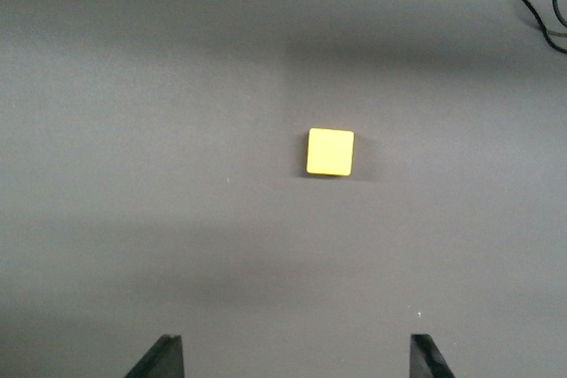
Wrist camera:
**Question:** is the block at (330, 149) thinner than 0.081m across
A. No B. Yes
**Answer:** B

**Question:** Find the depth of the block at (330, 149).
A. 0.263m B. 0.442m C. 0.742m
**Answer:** B

